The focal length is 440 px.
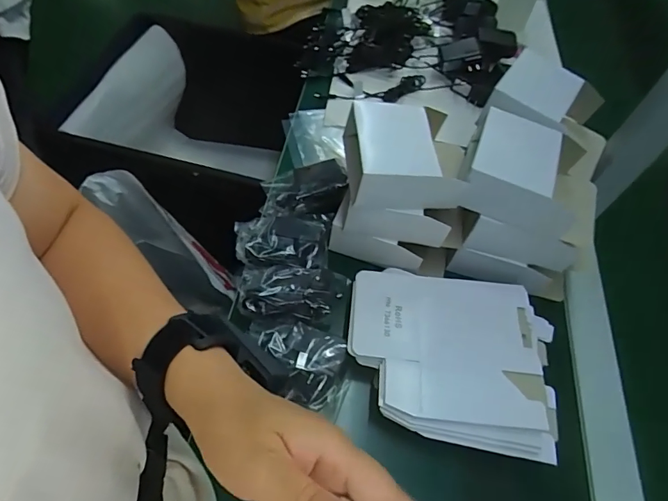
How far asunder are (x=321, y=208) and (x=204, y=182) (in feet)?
0.90

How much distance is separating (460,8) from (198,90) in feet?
2.18

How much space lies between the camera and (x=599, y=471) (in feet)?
1.72

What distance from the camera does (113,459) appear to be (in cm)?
21.6

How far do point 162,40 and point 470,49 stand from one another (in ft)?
2.15

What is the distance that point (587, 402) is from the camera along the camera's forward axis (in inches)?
21.18

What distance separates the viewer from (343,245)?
0.56 meters

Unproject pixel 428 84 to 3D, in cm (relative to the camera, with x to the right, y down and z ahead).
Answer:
(16.2, -28.5, 76.7)

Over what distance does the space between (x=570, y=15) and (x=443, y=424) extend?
1312mm

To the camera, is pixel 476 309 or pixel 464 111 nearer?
pixel 476 309

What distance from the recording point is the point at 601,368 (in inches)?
20.89

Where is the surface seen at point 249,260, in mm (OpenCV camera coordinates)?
(-99, 11, 514)

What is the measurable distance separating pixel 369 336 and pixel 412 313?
0.06 metres

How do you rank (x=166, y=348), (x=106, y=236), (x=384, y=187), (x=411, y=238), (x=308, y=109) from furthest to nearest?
1. (x=308, y=109)
2. (x=411, y=238)
3. (x=384, y=187)
4. (x=106, y=236)
5. (x=166, y=348)

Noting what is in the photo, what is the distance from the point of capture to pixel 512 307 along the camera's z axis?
0.49m

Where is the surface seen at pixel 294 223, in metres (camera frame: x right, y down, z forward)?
(-0.050, -0.034, 0.561)

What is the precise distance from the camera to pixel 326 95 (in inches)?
28.39

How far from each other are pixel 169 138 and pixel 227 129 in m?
0.16

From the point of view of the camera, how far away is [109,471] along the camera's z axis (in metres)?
0.21

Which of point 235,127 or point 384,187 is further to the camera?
point 235,127

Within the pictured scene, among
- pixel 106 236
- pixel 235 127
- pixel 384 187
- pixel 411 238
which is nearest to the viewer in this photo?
pixel 106 236

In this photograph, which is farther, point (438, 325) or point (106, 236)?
point (438, 325)

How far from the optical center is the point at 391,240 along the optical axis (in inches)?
20.50
